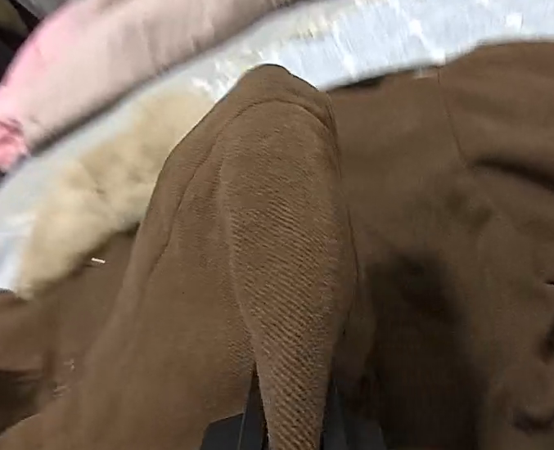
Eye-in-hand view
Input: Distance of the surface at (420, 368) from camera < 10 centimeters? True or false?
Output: false
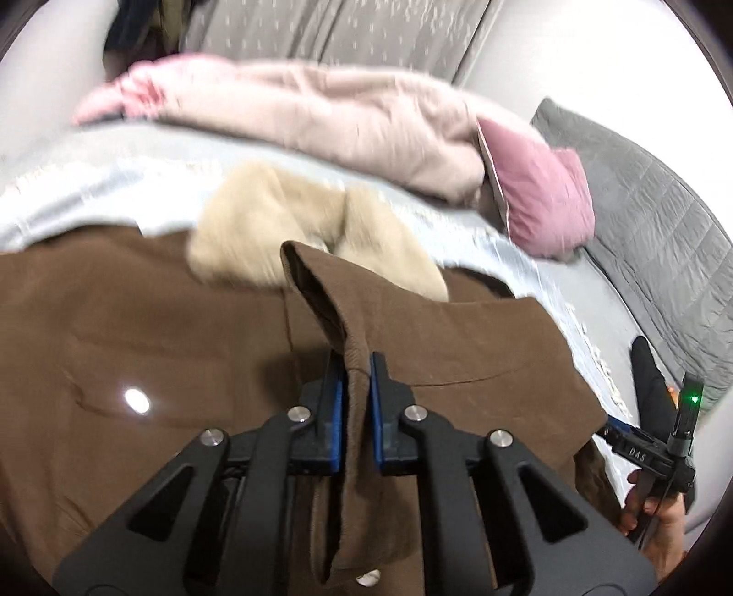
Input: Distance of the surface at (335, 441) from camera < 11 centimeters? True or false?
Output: true
